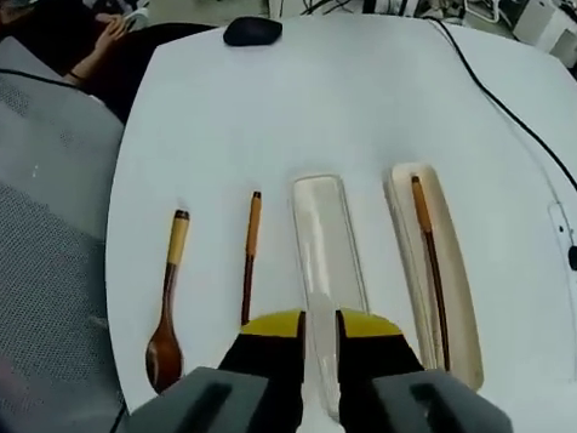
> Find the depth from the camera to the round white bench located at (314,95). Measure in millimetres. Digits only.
294
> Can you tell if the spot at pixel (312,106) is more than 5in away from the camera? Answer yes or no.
yes
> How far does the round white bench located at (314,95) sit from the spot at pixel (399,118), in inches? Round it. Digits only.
4
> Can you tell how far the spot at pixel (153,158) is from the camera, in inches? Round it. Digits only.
11
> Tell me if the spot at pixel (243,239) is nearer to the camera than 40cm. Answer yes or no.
yes
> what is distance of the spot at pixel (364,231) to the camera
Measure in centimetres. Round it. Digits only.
23
